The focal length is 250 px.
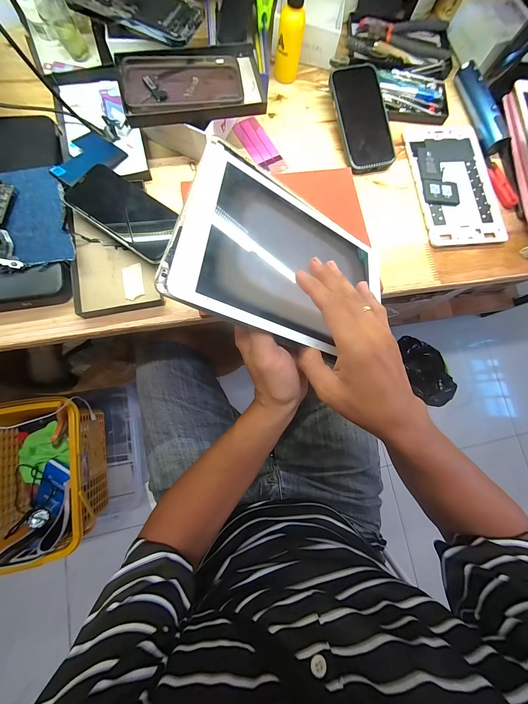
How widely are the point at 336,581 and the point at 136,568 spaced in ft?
0.657

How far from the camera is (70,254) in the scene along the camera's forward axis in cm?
30.3

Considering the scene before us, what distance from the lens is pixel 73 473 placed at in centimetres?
58.6

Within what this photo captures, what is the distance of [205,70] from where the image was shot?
0.329 metres

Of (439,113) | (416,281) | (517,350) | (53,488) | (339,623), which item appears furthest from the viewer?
(517,350)

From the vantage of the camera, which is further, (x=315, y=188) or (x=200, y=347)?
(x=200, y=347)

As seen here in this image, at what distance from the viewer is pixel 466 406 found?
1172 mm

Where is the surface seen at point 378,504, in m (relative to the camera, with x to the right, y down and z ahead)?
(0.200, 0.268, 0.446)

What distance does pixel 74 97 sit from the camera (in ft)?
1.154

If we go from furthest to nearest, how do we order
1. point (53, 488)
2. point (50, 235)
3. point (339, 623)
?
point (53, 488)
point (50, 235)
point (339, 623)

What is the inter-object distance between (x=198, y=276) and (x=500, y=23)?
2.147ft

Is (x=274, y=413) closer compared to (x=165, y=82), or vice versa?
(x=274, y=413)

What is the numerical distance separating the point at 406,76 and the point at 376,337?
18.84 inches

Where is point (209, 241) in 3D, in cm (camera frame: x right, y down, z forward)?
(-4.4, -9.0, 20.6)

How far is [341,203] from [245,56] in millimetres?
226

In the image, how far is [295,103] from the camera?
1.294 feet

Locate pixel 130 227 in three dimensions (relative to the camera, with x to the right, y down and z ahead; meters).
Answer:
(-0.163, -0.152, 0.309)

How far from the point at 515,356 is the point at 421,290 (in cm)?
144.3

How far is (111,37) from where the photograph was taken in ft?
1.090

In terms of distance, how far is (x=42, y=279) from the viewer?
0.962ft

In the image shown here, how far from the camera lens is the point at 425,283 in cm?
35.7

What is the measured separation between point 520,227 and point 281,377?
45.5 cm

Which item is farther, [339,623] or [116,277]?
[116,277]
